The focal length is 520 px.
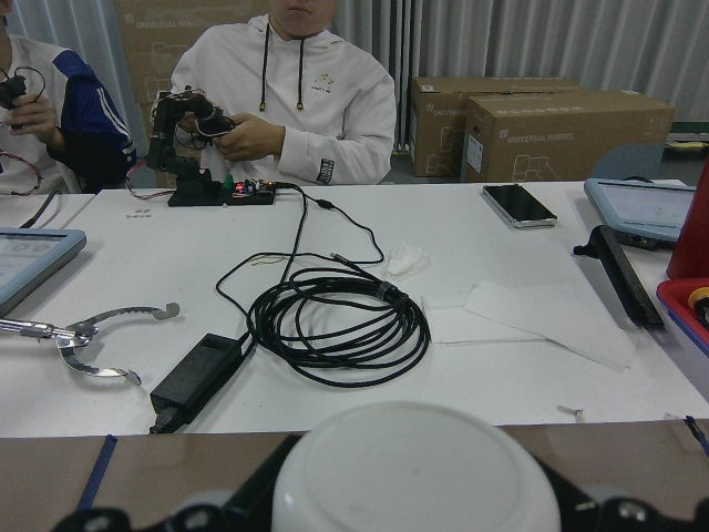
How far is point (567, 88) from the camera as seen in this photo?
2812 mm

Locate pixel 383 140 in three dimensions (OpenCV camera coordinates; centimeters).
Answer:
(6.6, -30.9, 126.6)

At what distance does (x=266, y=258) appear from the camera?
0.808 metres

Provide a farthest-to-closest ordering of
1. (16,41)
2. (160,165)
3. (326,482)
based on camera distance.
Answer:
1. (16,41)
2. (160,165)
3. (326,482)

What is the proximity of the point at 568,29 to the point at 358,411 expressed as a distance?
11.156ft

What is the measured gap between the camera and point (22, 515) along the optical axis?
1.196 ft

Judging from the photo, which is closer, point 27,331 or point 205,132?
point 27,331

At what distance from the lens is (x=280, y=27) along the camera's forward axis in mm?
1216

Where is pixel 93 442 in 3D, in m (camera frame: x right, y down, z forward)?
(-0.214, 0.144, 0.418)

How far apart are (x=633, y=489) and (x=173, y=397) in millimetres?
417

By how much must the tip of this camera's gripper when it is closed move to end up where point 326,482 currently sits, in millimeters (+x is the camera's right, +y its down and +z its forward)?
(-18, -11, -49)

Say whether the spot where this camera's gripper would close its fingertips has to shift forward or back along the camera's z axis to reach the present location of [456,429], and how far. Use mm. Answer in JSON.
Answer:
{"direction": "back", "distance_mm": 36}

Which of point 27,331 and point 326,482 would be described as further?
point 27,331

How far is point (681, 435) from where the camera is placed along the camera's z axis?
16.55 inches

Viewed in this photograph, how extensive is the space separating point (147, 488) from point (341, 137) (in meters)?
1.007

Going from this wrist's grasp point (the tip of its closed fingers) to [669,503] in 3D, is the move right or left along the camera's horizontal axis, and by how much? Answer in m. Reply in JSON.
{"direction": "right", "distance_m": 0.214}

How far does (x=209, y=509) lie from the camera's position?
10.7 centimetres

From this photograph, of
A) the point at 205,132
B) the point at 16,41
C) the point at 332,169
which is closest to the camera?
the point at 205,132

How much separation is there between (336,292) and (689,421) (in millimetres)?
433

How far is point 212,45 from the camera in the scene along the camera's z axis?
1261 millimetres

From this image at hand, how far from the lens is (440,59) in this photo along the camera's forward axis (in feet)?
9.862

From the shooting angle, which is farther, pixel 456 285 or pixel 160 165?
pixel 160 165

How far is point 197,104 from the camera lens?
101.0cm

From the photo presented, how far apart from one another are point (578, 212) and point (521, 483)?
916mm

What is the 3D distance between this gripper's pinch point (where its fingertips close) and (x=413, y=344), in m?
0.474

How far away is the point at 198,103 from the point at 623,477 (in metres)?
0.938

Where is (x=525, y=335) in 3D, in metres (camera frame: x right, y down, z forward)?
(0.211, 0.087, 0.644)
